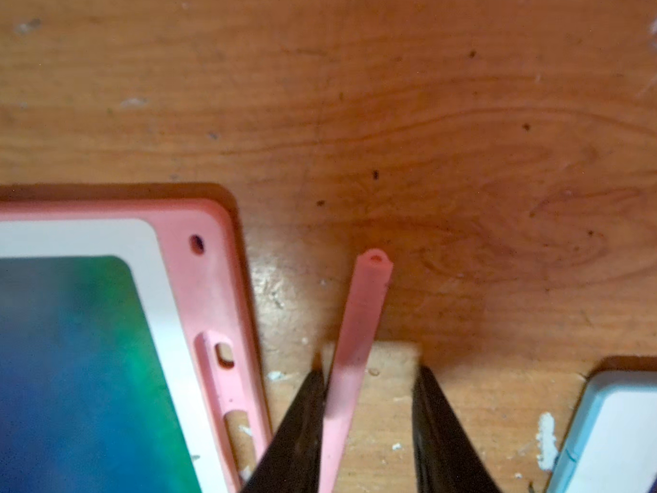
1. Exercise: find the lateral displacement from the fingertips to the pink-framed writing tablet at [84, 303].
7.5 centimetres to the left
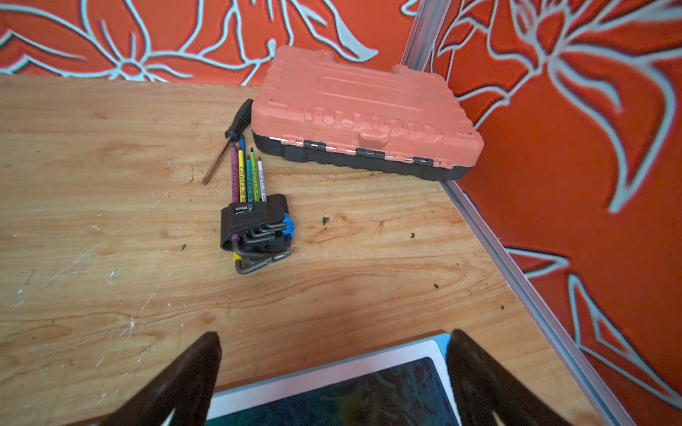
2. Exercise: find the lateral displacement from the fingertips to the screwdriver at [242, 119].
11.8 centimetres to the left
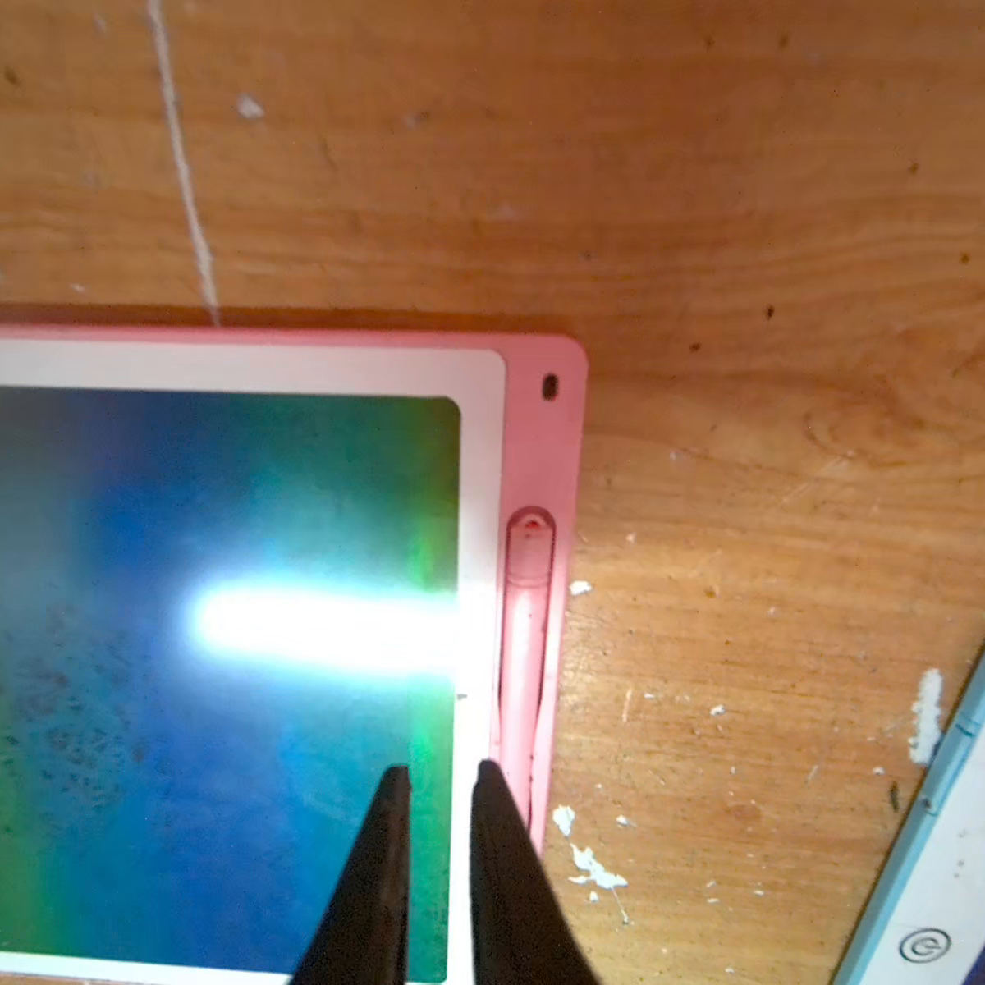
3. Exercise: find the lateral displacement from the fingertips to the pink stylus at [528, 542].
1.7 centimetres to the right
